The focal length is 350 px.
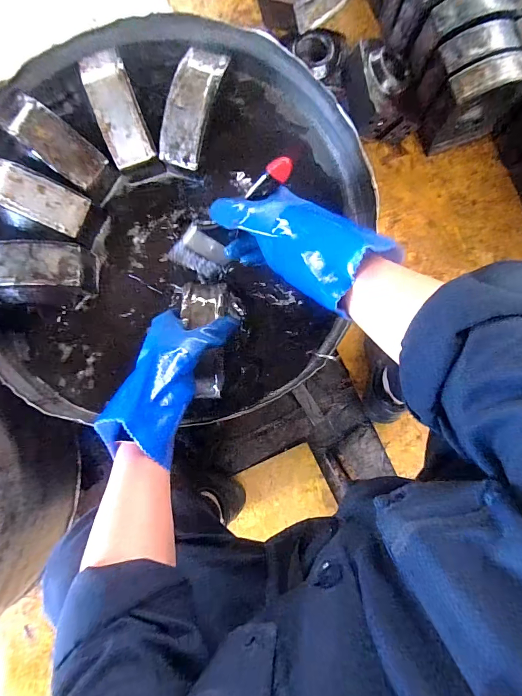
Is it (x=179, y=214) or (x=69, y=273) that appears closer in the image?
(x=69, y=273)

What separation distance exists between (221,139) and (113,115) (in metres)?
0.167

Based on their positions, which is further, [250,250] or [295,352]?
[295,352]

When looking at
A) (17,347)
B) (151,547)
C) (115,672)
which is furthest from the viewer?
(17,347)

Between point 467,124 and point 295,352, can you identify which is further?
point 467,124

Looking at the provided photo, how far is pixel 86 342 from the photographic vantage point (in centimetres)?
52.3

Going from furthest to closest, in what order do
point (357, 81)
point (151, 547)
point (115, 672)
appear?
point (357, 81) > point (151, 547) > point (115, 672)

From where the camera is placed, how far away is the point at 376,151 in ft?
2.724

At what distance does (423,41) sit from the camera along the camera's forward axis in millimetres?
732

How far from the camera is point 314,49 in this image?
829mm

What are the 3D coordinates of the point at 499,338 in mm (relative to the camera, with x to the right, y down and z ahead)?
(157, -6, 232)

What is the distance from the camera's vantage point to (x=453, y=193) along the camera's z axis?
83.1cm

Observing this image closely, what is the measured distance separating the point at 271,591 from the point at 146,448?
0.216 meters

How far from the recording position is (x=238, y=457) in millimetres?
790

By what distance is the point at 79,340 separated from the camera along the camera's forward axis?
52.1cm

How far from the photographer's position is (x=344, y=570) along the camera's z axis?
27.1cm

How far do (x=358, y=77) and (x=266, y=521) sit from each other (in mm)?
986

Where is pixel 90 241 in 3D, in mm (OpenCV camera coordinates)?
(-254, -159, 524)

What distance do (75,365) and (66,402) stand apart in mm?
53

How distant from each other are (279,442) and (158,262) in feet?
1.585

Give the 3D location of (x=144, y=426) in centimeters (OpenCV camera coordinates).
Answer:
(-11.1, 7.5, 33.5)

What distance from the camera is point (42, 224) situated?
0.464m
